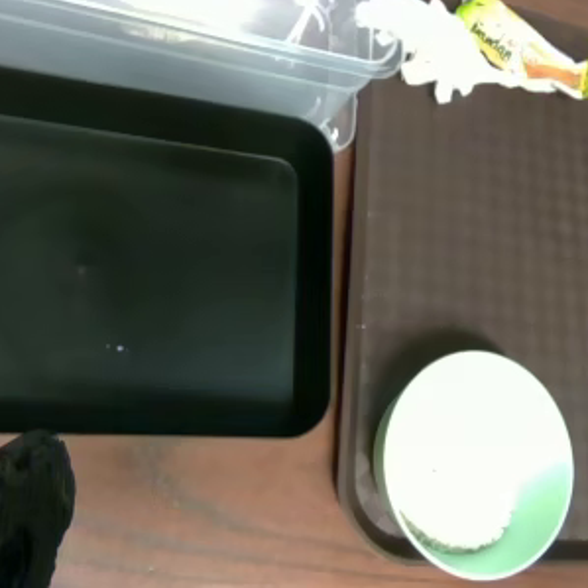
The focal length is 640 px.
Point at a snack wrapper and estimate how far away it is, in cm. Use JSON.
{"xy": [516, 48], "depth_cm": 50.0}
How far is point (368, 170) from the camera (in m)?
0.440
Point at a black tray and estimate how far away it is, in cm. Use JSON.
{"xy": [34, 262], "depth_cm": 34.9}
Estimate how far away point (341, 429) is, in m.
0.377
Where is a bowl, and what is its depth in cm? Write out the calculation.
Location: (470, 451)
Edge pixels: (409, 535), (549, 395)
Size in the image = √((549 - 409)² + (535 - 395)²) = 198 px
Real size ≈ 11.4 cm
Depth = focal length · real size / size in the image = 640 · 11.4 / 198 = 36.8 cm
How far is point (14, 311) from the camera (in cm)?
33.8
